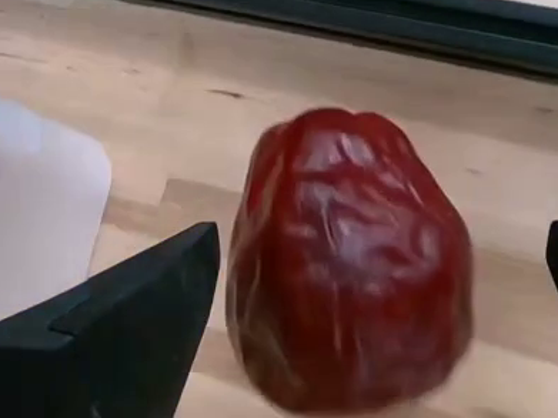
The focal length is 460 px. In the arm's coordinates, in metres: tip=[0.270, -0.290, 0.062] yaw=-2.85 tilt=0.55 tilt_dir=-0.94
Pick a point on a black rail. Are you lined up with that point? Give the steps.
Black rail: at (313, 12)
Spot straight below the gripper: (395, 242)
Error right in the picture ≈ -0.036 m
Error up in the picture ≈ 0.089 m
Picture right, in the arm's axes = (cos(yaw), sin(yaw)) = (cos(-2.85), sin(-2.85)) = (-0.958, -0.287)
Picture up, in the arm's axes = (-sin(yaw), cos(yaw)) = (0.287, -0.958)
Move = error right · picture right + error up · picture up = -0.036 · (-0.958, -0.287) + 0.089 · (0.287, -0.958) = (0.060, -0.075) m
New position = tip + move = (0.270, -0.290) + (0.060, -0.075) = (0.330, -0.365) m
Distance to move = √(0.060² + (-0.075)²) = 0.096 m
Lined up (within 0.02 m)? 0.096 ≥ 0.02, so no
